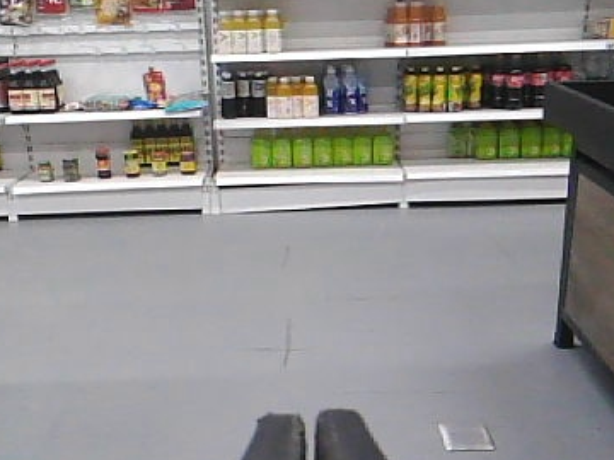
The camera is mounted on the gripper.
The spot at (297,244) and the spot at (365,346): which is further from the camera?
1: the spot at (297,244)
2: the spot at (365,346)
1
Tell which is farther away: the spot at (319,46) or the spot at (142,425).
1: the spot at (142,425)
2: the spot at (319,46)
2
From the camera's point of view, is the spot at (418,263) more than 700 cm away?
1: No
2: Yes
1
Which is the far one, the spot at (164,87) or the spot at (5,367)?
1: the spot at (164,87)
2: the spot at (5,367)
1
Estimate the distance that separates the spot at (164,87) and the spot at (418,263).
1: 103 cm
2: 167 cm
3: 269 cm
2
